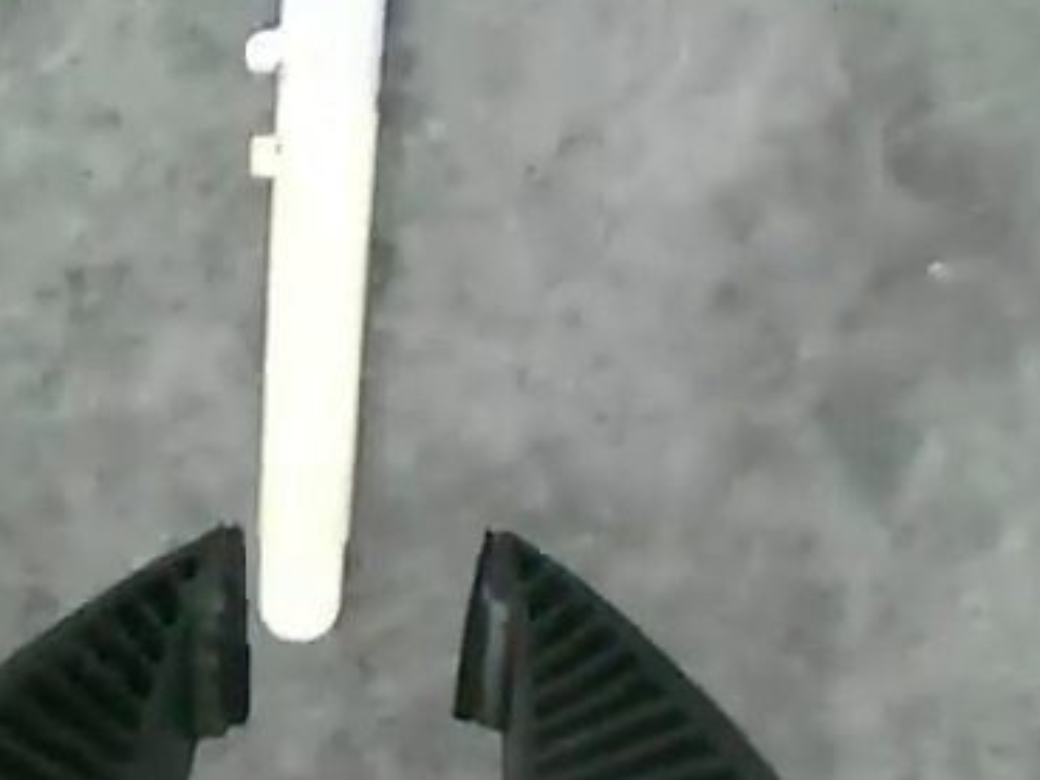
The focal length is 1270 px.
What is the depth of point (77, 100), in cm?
15.8
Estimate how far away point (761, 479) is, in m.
0.182
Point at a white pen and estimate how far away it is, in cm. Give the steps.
Pixel: (334, 151)
Edge pixels: (250, 161), (374, 170)
Span in pixels = sqrt((374 - 250)**2 + (170 - 161)**2) = 124 px
Physical span ~ 1.6 cm
Distance = focal length * physical span / span in pixels = 1270 * 1.6 / 124 = 16.4 cm
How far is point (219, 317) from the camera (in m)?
0.168
